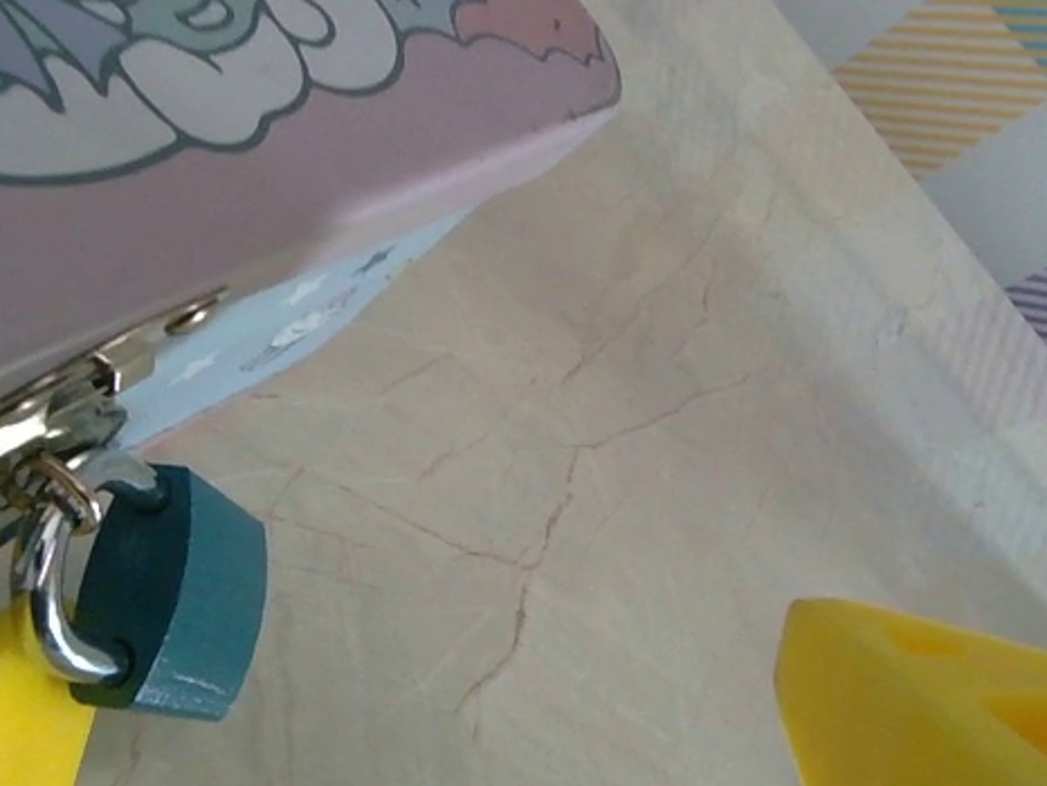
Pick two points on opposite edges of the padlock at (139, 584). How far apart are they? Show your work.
Physical size ~ 2.0 cm
Endpoints: (124, 707), (151, 491)
Size in the image = sqrt((151 - 124)**2 + (707 - 491)**2) = 218 px
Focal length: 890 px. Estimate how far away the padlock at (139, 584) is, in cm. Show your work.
Depth = focal length * physical size / size in the image = 890 * 2.0 / 218 = 8.2 cm
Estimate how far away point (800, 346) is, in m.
0.291
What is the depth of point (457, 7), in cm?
9.4
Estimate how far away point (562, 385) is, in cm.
20.3
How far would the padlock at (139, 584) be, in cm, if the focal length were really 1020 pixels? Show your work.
Depth = focal length * physical size / size in the image = 1020 * 2.0 / 218 = 9.4 cm
